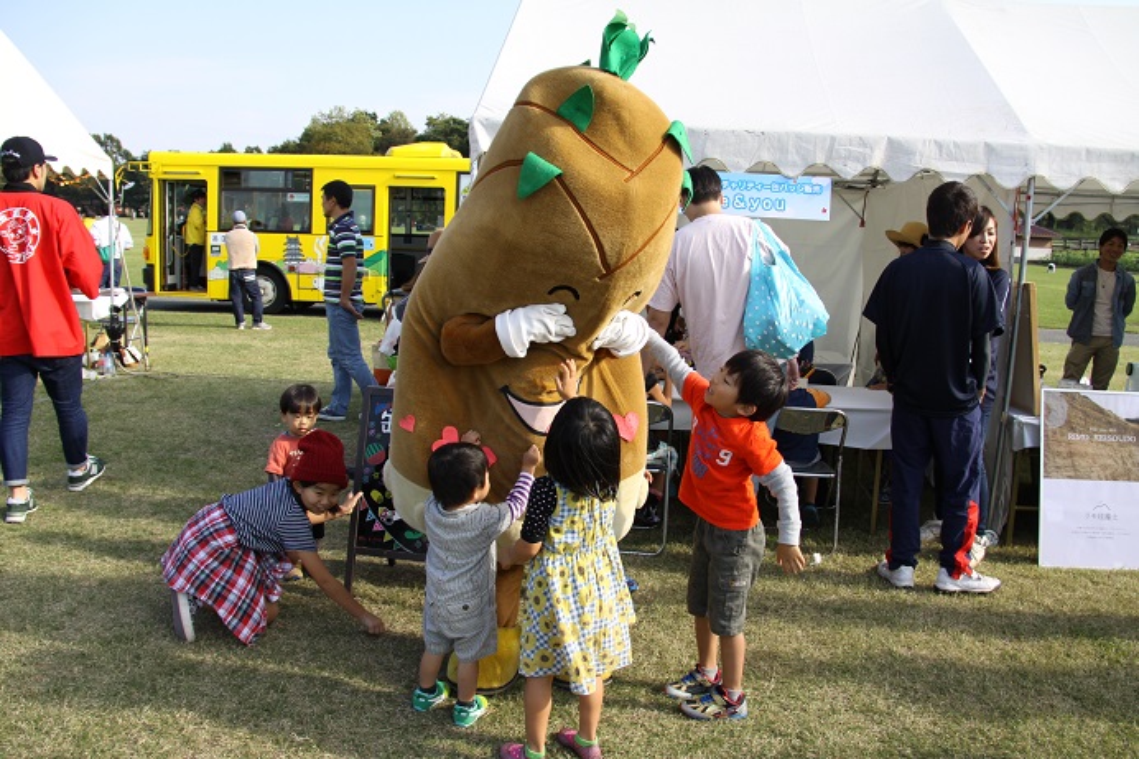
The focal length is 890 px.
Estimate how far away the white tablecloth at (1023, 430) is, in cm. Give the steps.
Edge pixels: (1016, 409), (1016, 452)
Actual size: about 24.7 cm
Apparent size = 452 - 409 = 43 px
Depth = focal length * actual size / apparent size = 890 * 24.7 / 43 = 511.2 cm
